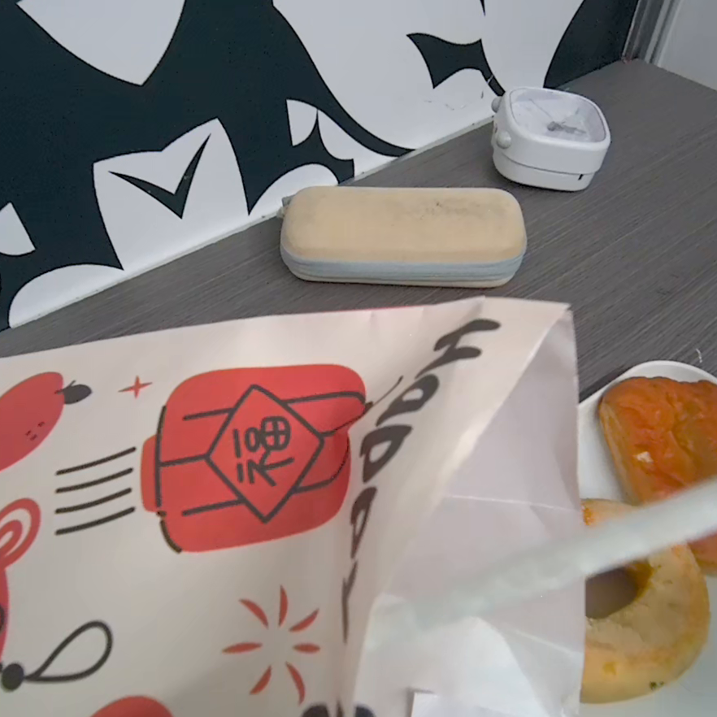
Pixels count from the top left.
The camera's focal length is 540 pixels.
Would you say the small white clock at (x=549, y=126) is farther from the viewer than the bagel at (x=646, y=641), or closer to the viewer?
farther
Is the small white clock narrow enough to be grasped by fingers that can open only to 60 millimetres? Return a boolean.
false
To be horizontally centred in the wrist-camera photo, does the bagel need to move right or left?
left
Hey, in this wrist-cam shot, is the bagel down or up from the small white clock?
down
